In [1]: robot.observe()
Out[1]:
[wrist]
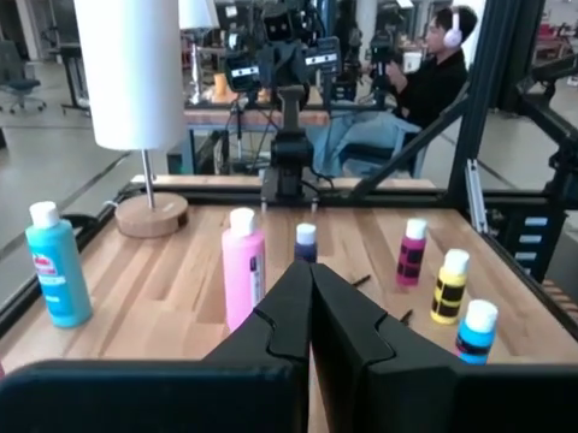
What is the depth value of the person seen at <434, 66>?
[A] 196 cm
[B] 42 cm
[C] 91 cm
A
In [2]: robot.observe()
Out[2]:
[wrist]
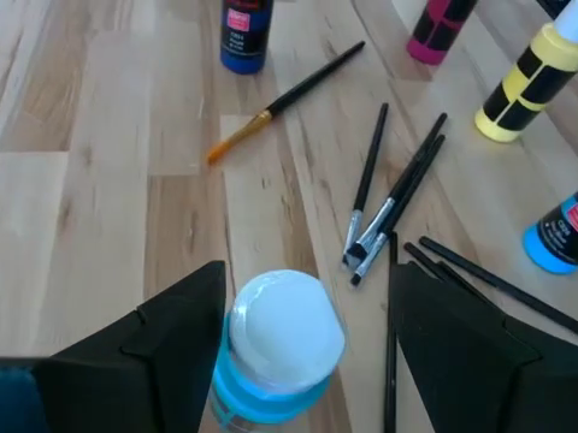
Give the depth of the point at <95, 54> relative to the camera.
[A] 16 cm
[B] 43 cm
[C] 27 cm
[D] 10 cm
C
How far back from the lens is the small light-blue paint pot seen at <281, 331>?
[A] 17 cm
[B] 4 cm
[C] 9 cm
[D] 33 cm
C
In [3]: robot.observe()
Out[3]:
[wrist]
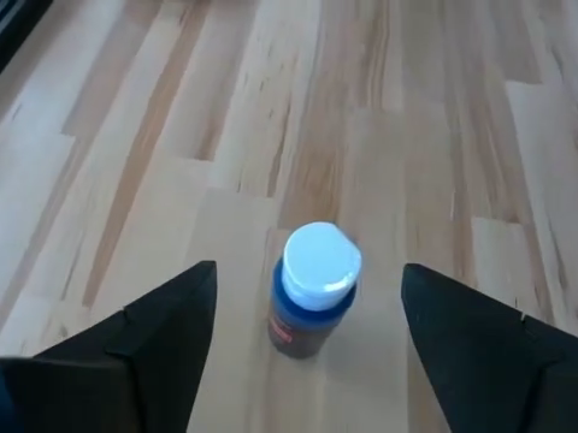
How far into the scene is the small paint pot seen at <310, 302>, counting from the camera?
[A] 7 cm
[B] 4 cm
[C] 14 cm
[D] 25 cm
C
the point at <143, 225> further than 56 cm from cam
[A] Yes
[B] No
B
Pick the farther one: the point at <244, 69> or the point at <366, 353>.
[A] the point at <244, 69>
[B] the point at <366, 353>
A
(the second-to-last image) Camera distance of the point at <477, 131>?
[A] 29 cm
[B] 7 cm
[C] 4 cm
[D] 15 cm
A
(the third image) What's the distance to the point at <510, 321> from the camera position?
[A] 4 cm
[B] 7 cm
B
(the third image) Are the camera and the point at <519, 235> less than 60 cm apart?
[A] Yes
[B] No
A
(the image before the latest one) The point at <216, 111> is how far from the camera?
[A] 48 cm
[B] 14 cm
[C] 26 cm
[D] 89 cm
C
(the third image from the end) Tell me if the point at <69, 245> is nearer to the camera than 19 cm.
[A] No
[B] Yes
A
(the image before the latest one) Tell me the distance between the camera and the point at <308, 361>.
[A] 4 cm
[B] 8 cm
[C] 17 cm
B
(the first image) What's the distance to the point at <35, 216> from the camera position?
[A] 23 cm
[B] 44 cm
B
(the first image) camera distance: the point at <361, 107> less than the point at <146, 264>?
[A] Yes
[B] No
B
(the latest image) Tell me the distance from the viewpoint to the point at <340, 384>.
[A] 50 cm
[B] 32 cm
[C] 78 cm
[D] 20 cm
D
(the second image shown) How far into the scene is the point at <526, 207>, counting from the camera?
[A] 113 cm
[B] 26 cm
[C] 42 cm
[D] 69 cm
B
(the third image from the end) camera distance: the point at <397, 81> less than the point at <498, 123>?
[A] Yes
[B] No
A
